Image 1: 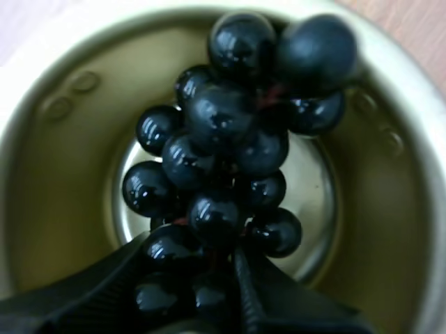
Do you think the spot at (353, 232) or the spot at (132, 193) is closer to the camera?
The spot at (132, 193)
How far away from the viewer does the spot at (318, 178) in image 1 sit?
Approximately 14 cm
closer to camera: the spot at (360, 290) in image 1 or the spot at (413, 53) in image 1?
The spot at (360, 290) in image 1
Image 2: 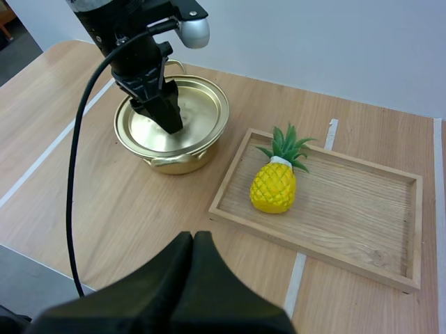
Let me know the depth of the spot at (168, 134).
Approximately 37 cm
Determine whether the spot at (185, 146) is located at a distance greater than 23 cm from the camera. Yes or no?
Yes
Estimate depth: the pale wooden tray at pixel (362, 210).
Approximately 37 cm
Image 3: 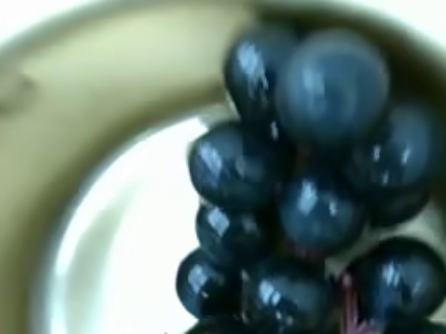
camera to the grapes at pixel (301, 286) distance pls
Approximately 14 cm
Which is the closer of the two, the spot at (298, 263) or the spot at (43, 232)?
The spot at (298, 263)
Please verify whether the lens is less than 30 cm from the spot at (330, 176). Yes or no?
Yes
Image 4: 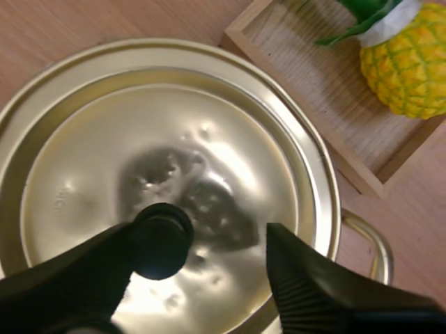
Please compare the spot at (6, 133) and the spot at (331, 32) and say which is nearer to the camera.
The spot at (6, 133)
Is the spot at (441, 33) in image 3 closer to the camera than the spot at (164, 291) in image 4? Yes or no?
Yes
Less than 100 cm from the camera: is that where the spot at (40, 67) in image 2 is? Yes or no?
Yes
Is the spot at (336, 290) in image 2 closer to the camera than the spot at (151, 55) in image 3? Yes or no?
No
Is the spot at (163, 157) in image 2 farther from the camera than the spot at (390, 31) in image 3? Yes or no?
Yes
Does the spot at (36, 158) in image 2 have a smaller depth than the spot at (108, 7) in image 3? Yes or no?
No
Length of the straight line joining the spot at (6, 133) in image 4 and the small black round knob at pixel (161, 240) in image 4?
Approximately 8 cm
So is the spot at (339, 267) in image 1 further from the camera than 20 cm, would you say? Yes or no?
No
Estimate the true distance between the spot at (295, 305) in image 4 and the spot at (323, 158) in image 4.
Approximately 7 cm
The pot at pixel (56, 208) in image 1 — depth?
Approximately 12 cm
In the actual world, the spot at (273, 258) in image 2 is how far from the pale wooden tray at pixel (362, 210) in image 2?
Approximately 14 cm
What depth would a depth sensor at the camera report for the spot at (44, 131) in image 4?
Approximately 11 cm
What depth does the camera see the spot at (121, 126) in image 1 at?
Approximately 13 cm
